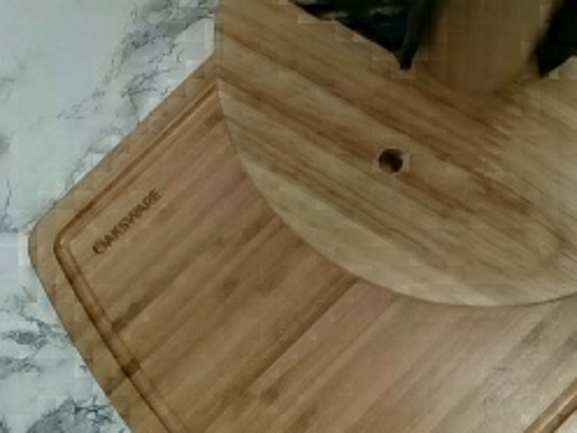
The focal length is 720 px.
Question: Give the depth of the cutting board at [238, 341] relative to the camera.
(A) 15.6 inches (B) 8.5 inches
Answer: (A)

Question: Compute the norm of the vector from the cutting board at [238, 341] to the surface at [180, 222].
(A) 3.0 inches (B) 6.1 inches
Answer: (A)

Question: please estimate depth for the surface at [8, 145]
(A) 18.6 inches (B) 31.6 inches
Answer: (A)

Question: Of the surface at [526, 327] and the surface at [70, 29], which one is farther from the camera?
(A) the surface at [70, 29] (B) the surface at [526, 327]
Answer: (A)

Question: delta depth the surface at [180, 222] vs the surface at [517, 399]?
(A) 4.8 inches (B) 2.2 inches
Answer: (B)

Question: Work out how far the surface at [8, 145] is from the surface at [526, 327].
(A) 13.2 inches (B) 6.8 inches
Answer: (A)

